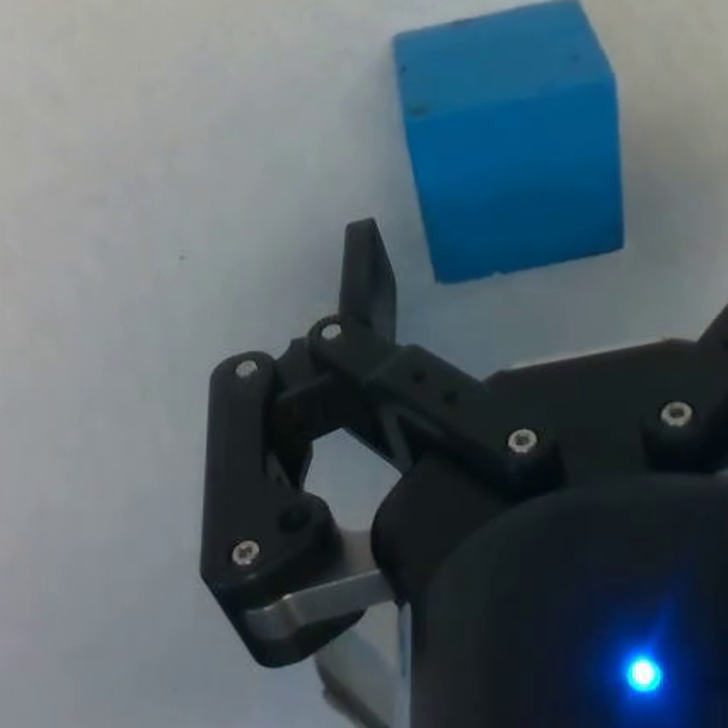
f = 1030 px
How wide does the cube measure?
46 mm
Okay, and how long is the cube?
65 mm
